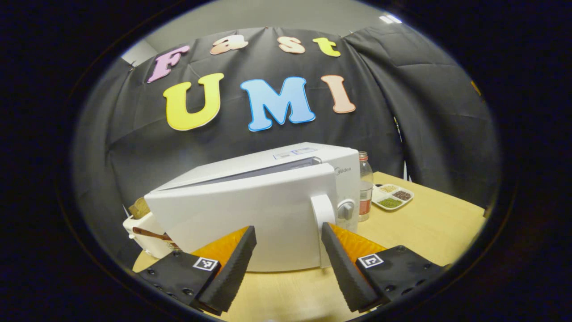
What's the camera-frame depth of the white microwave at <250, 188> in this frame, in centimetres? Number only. 16.0
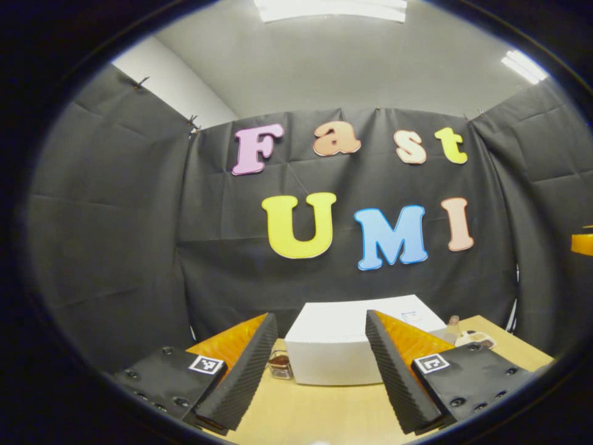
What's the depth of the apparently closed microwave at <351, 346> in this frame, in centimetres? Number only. 40.2
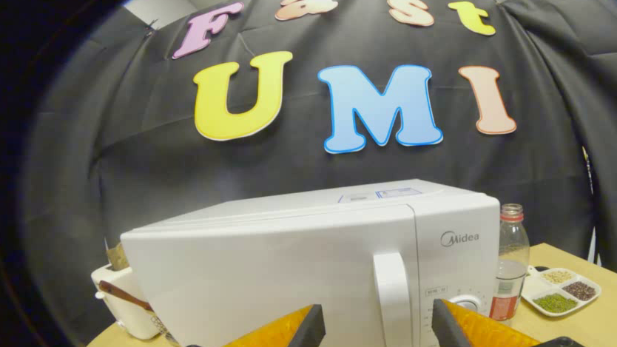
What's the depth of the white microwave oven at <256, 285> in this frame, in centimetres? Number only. 20.0
